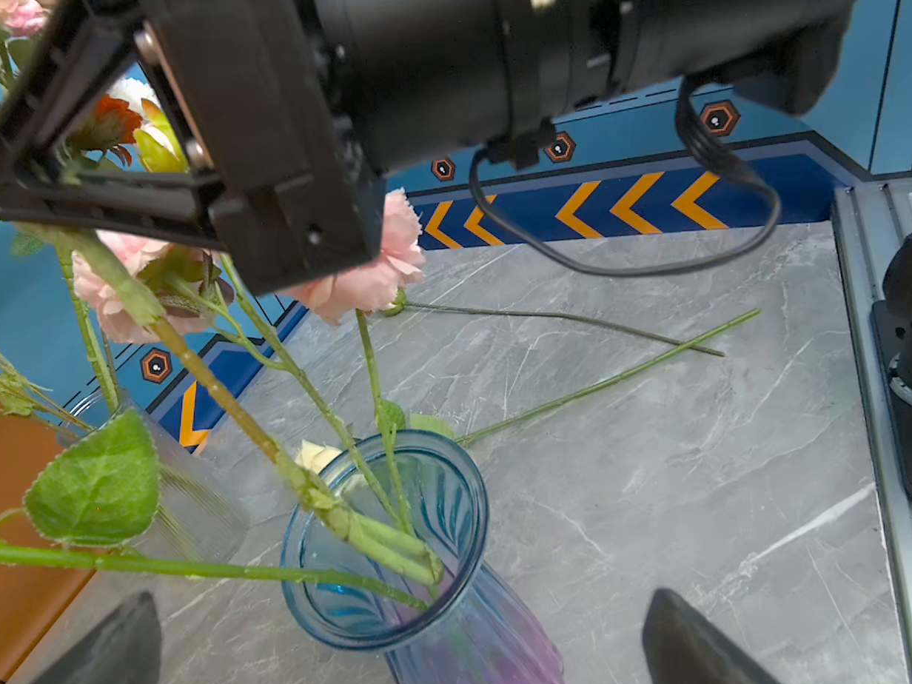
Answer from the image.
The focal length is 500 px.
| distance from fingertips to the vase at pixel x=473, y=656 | 0.191 metres |
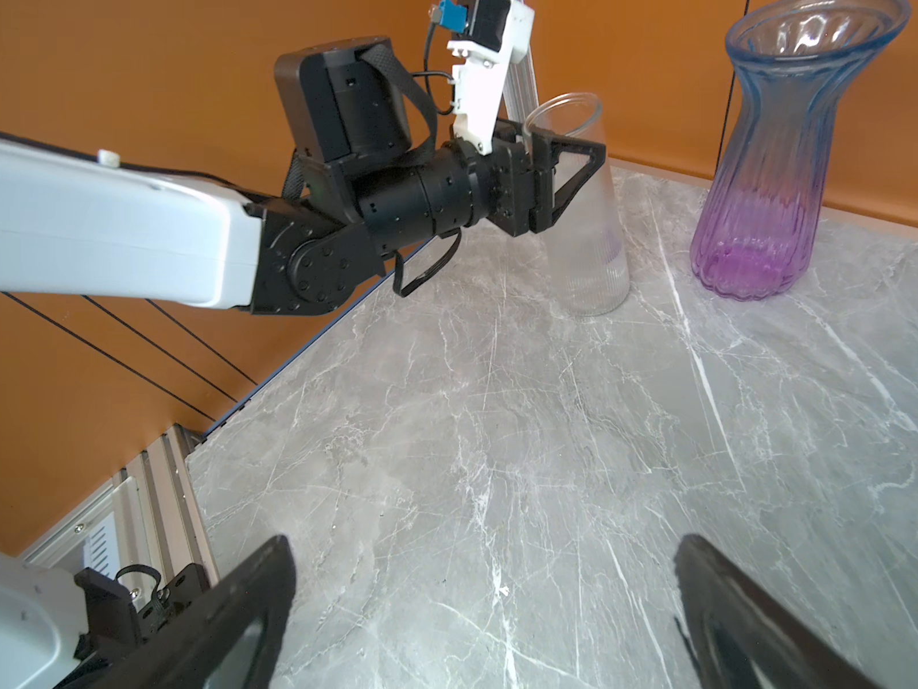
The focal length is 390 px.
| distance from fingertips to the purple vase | 0.369 metres |
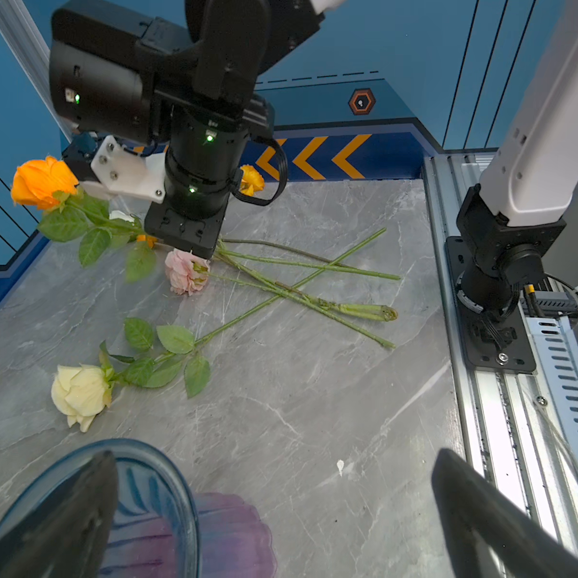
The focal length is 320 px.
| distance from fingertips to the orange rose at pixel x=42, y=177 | 0.419 metres |
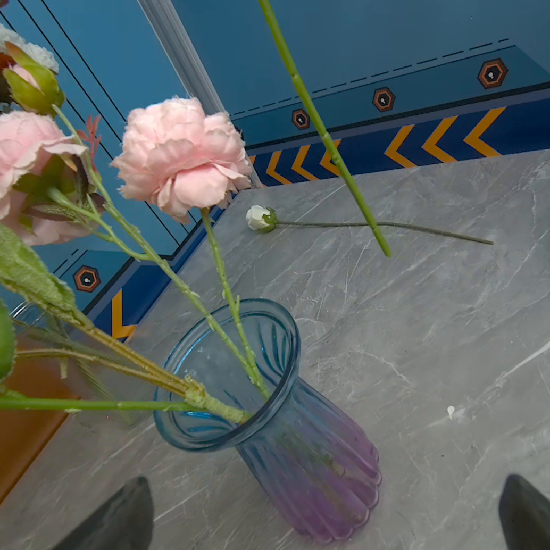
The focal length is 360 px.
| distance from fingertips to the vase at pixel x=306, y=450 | 0.176 metres |
